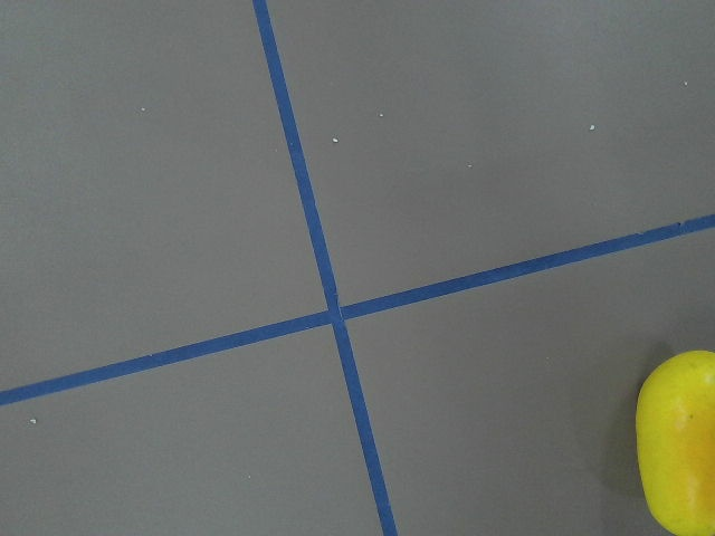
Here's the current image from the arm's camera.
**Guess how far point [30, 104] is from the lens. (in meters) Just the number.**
0.383

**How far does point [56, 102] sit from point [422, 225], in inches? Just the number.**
11.3

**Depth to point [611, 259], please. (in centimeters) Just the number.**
38.4

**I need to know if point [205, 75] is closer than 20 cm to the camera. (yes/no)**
No

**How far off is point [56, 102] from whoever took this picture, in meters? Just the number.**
0.383

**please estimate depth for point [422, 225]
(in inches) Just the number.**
15.1

